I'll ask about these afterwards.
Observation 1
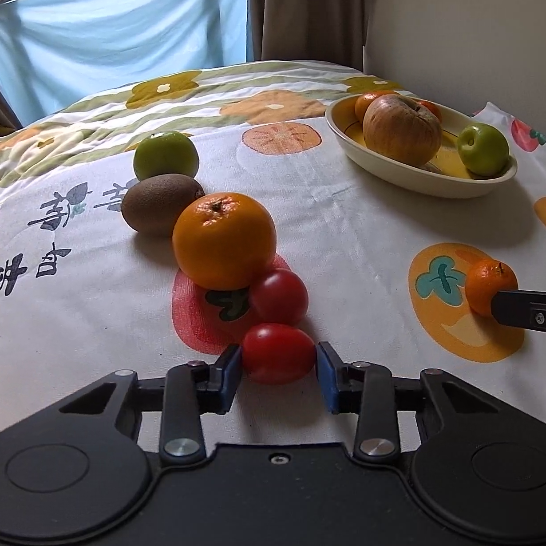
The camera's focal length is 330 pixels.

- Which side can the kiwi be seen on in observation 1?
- left
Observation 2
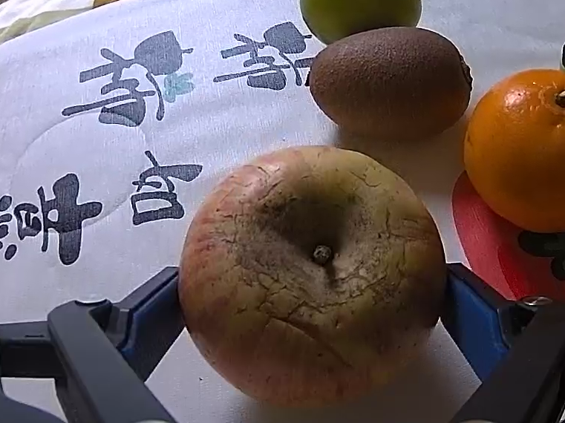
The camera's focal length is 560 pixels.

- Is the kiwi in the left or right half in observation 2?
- right
